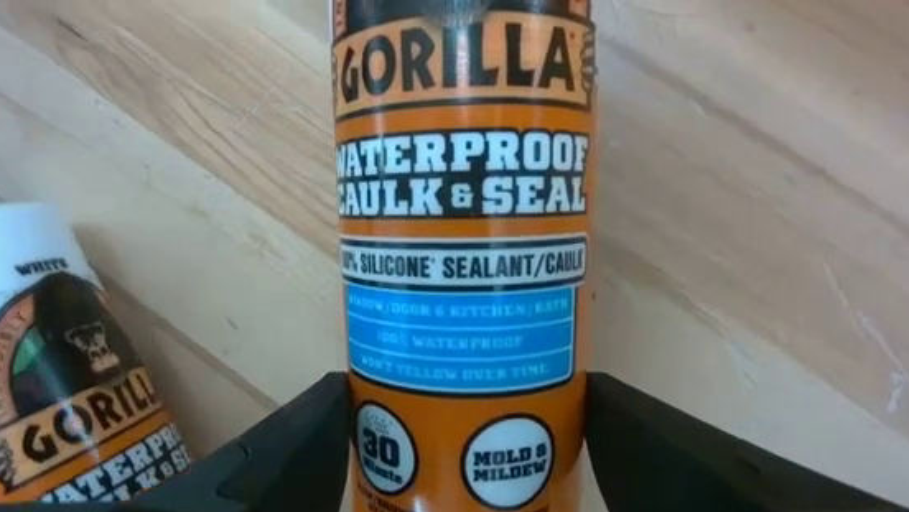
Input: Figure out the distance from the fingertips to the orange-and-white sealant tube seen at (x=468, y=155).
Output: Around 2.0 inches
